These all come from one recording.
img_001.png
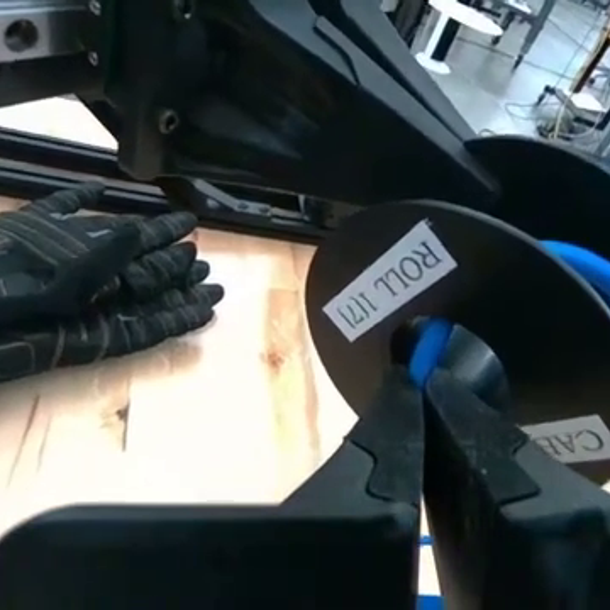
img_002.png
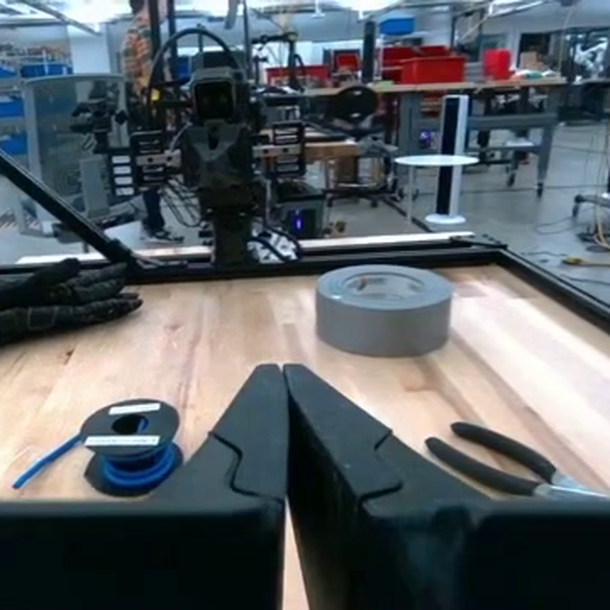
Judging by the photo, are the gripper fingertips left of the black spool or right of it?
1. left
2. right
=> 2.
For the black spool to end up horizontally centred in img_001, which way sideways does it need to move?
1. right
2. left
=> 2.
